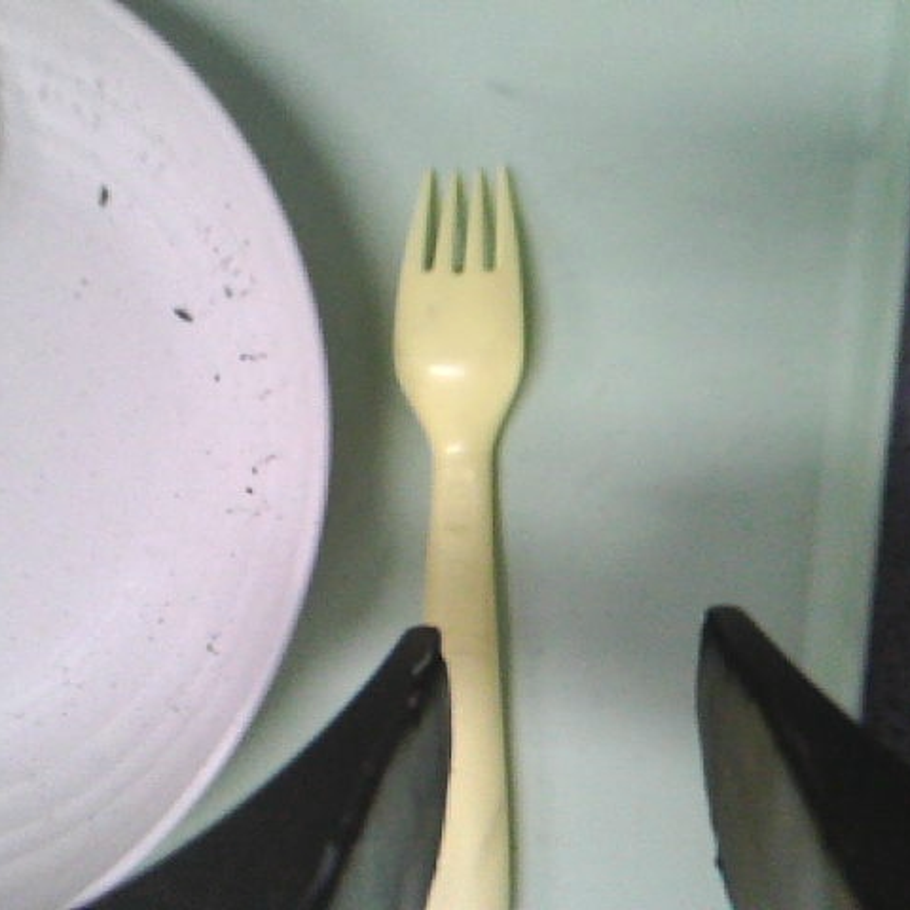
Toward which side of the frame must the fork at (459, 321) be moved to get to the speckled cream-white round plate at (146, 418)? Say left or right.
left
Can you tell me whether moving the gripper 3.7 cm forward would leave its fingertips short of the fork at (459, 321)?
yes
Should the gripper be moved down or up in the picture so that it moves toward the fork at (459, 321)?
up
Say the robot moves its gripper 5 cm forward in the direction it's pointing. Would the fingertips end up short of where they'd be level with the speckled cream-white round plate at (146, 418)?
yes
